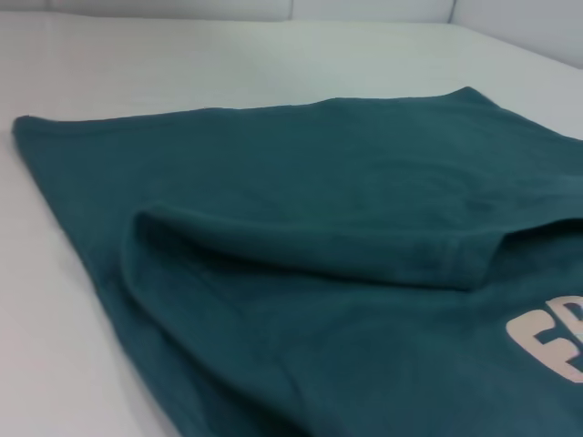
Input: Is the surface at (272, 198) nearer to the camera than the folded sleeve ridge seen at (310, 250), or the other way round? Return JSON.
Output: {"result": "folded sleeve ridge seen at (310, 250)"}
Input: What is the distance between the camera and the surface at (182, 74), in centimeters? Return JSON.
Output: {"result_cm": 63.7}
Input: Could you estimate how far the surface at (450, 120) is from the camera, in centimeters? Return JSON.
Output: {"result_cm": 60.3}
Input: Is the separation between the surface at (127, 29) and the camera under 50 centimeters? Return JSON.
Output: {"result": false}
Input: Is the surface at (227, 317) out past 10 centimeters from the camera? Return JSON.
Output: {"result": true}
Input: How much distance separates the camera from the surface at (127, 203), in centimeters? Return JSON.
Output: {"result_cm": 37.2}
